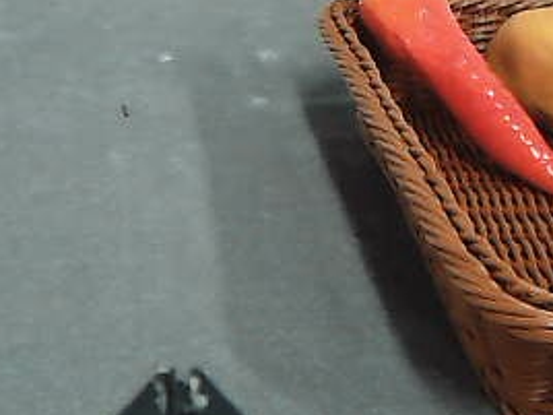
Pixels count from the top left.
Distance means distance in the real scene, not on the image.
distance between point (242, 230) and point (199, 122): 0.107 m
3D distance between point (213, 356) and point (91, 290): 0.060 m
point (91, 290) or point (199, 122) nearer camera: point (91, 290)
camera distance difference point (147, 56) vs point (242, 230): 0.162 m
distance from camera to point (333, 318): 0.360 m
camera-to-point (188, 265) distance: 0.381 m
